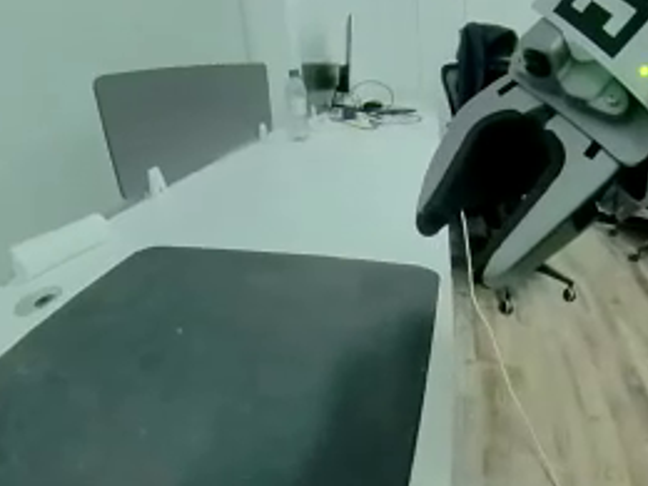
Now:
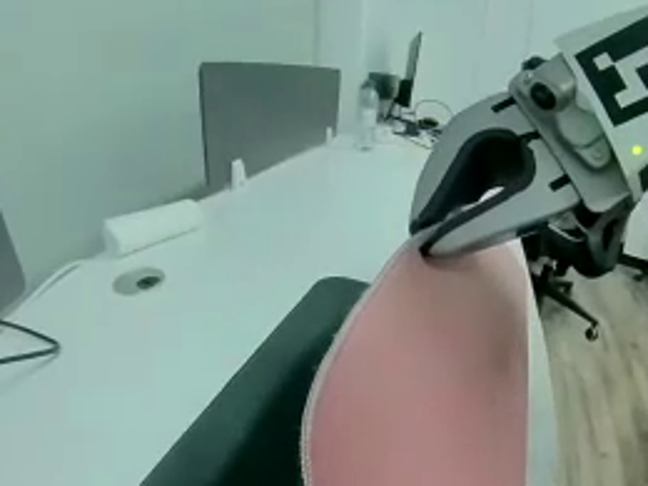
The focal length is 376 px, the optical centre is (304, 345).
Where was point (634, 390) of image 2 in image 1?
[620, 346]
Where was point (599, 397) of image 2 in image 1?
[583, 359]
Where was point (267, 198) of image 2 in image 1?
[189, 202]
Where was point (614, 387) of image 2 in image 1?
[598, 346]
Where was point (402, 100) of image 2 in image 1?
[343, 87]
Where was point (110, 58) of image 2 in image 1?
[20, 90]
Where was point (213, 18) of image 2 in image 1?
[125, 34]
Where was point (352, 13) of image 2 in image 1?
[277, 8]
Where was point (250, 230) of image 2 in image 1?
[156, 235]
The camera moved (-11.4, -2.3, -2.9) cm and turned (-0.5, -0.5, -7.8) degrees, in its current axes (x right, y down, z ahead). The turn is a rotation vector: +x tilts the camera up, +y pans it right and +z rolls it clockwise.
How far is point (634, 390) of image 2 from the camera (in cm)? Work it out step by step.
Same point in image 1: (620, 346)
Lens distortion: too large to triangulate
Estimated depth ~ 134.8 cm
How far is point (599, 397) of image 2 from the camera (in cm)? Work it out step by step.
Same point in image 1: (583, 359)
Lens distortion: too large to triangulate
Estimated depth ~ 132.0 cm
